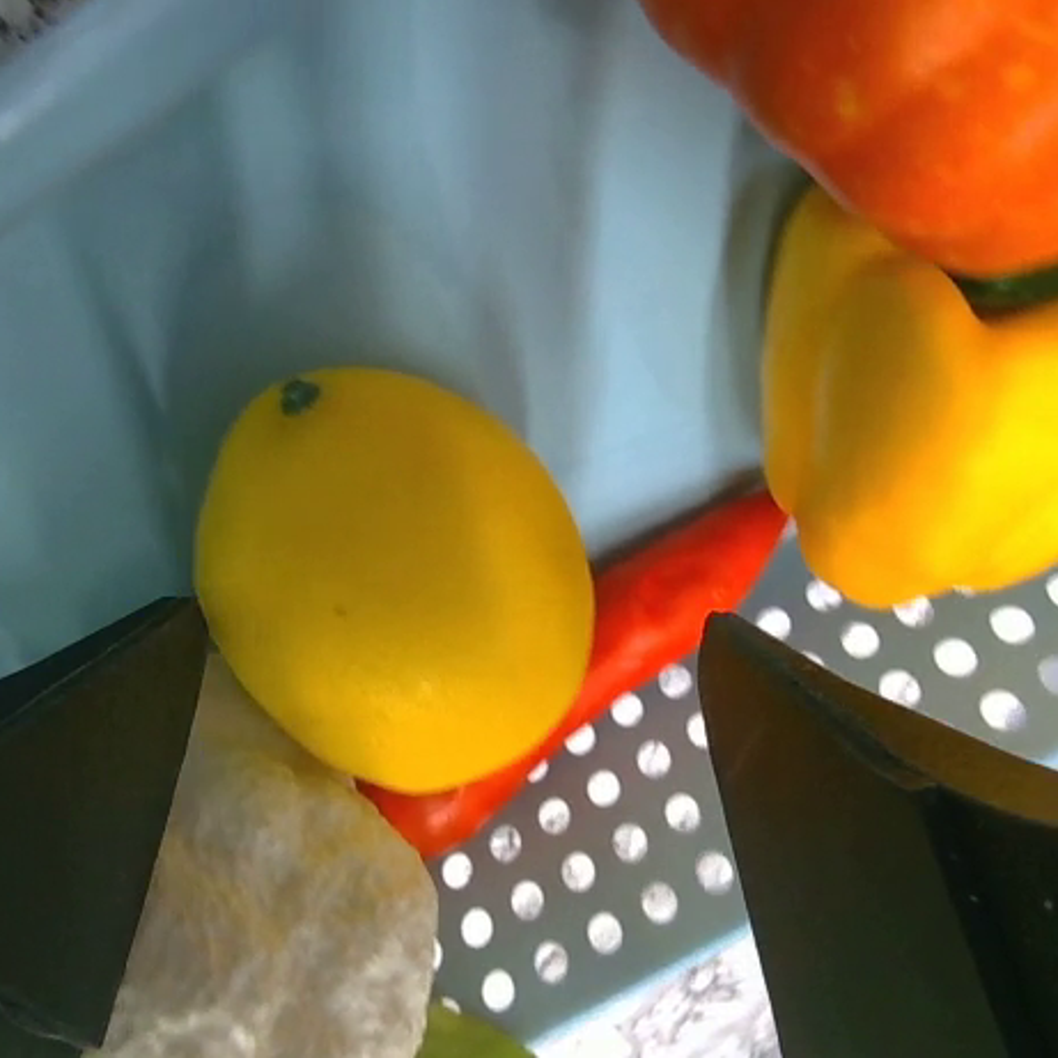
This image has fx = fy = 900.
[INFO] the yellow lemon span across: 7 centimetres.
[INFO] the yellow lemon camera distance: 13 centimetres.
